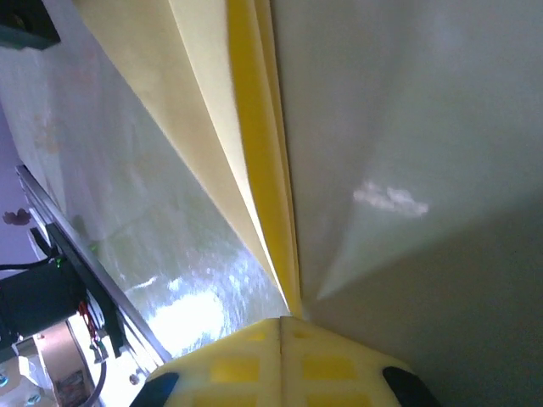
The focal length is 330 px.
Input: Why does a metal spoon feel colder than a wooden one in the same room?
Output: Metal conducts heat away from your hand faster than wood does.
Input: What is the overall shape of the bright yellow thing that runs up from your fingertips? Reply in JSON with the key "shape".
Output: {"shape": "long narrow strip"}
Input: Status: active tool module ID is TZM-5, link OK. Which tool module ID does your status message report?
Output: The active tool module ID is TZM-5.
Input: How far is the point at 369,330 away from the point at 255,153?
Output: Around 4.8 cm
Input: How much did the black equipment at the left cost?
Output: Can't tell from the photo.
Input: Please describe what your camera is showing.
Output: Yellow gripper fingers point at a shiny, pale surface with a long yellow strip running up from their tips, and there is dark equipment with cables at the left edge.
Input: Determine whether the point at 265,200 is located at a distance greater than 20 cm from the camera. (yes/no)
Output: No
